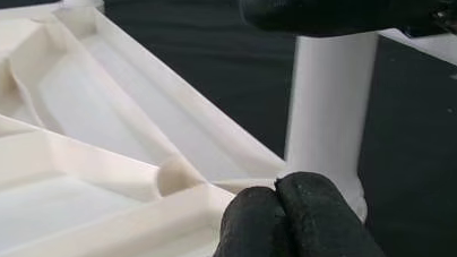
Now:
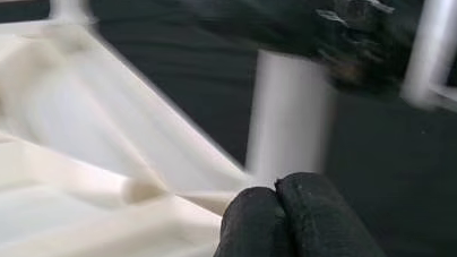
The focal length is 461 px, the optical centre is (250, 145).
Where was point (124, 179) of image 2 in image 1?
[154, 168]
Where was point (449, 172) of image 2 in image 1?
out of view
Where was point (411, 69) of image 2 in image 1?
moved
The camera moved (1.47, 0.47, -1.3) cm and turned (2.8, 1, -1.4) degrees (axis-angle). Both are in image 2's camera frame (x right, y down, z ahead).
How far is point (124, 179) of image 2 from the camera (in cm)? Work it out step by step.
In image 1: (154, 168)
Lens distortion: small
With the camera's turn undone = (154, 168) rotated by (-2.8, -1, 1.4) degrees = (144, 188)
Parallax in x = 144 − 124 = 20 px
Pixels from centre = 144 − 250 = -106 px
Depth = (focal length × move right − pixels from centre × move ahead) / parallax = (461 × 1.47 − (-106) × (-1.3)) / 20 = (677.67 − 137.8) / 20 = 539.87 / 20 = 27.0 cm
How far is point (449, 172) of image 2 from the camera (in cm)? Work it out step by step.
In image 1: out of view, so can't triangulate
Depth ≈ 39.8 cm
